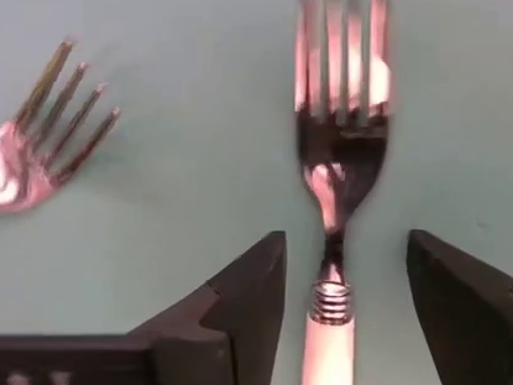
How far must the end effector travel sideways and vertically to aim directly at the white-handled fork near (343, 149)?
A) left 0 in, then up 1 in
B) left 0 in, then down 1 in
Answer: A
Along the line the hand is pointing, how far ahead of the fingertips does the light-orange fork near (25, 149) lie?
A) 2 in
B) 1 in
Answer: B
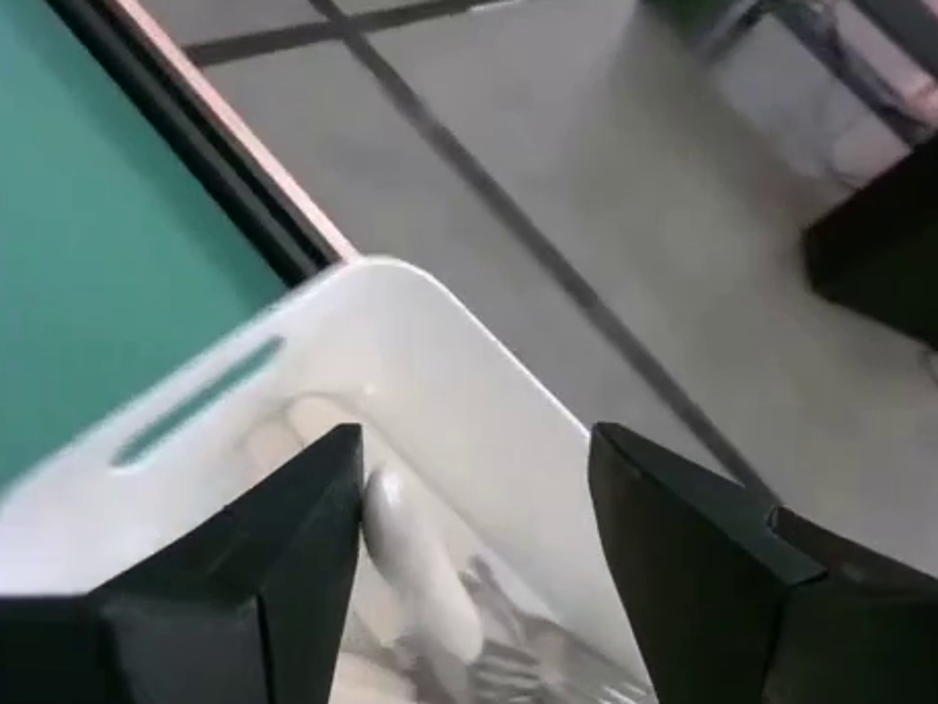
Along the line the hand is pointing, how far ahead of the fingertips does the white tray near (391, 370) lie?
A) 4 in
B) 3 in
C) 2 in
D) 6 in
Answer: A
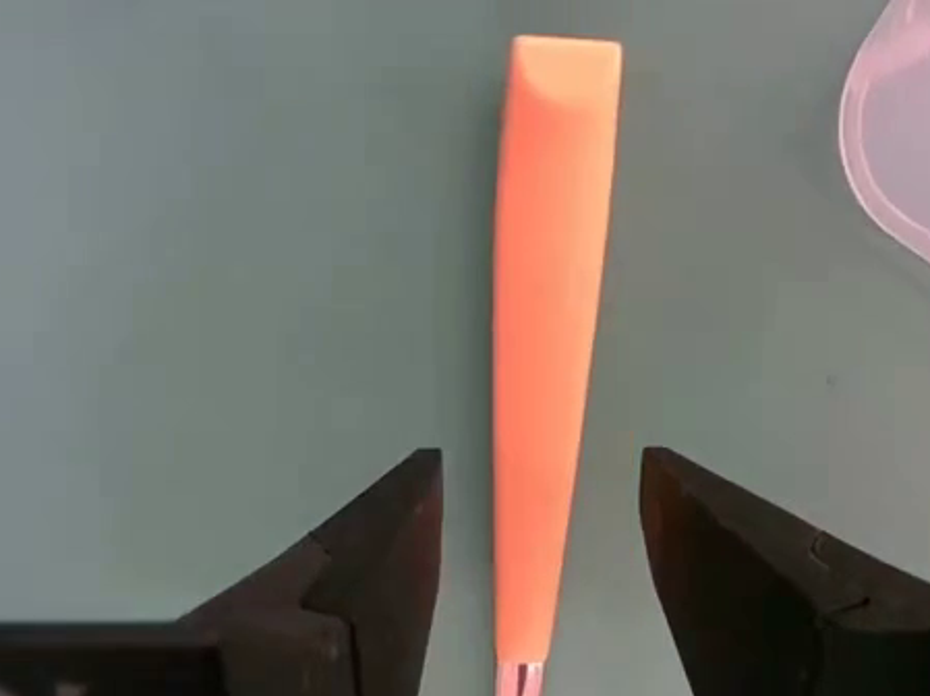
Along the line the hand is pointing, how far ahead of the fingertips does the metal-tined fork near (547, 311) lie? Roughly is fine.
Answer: 1 in
